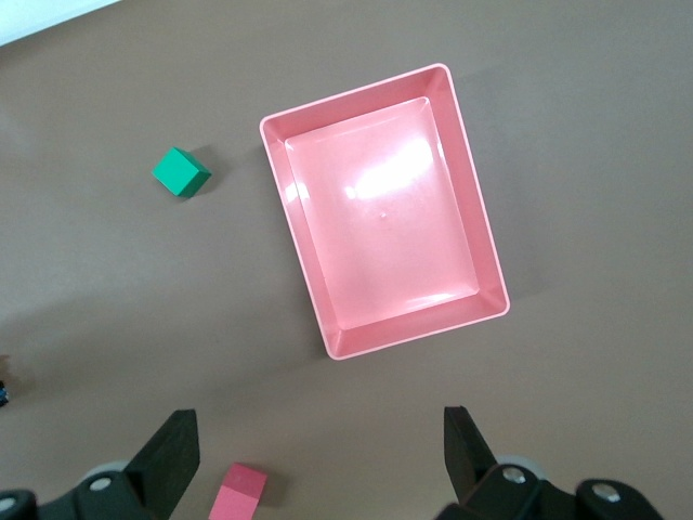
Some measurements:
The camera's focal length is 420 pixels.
[request] depth from camera for point 483,210
Round it.
[reply] 51 centimetres
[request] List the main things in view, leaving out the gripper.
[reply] A tray and two blocks
[request] In three-dimensional space, how far apart are the pink bin at 384,256 and point 312,431? Round it.
[reply] 30 centimetres
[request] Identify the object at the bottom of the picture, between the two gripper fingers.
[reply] It is a pink block, partly cut off by the bottom edge.
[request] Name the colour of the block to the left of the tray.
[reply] Green
[request] Could you estimate how far point 572,178 is from the camera? Round it.
[reply] 60 centimetres
[request] Tell me the distance between the camera and point 217,204. Round it.
[reply] 62 centimetres
